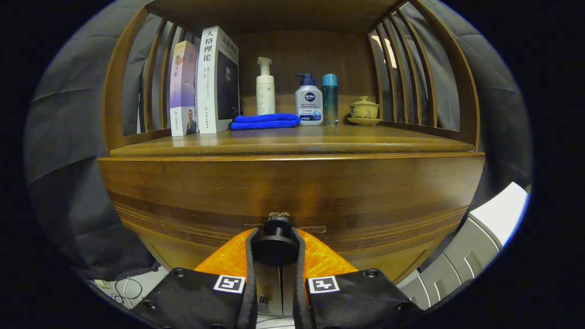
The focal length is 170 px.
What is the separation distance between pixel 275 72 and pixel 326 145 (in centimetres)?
41.6

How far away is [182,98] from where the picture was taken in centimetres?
26.7

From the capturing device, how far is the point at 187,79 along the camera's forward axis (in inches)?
10.44

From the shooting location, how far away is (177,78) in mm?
247

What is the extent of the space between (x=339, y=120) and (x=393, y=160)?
37.5 centimetres

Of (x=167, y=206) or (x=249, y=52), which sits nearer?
(x=167, y=206)

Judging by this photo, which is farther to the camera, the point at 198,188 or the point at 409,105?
the point at 409,105

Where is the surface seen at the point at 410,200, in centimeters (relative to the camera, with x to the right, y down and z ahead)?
(12.6, 4.3, 15.1)

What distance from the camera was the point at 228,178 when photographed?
143 millimetres

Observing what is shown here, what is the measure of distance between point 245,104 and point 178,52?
269 millimetres

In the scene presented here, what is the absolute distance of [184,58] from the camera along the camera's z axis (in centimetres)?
23.6

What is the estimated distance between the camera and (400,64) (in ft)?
0.93

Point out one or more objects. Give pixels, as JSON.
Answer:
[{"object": "worktop", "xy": [292, 141]}]

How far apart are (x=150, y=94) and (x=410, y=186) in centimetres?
44.9

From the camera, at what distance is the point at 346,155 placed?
0.479 feet

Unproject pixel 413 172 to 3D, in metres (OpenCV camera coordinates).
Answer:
(0.120, 0.009, 0.142)

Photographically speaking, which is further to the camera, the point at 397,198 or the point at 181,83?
the point at 181,83

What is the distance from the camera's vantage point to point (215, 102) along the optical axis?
282mm
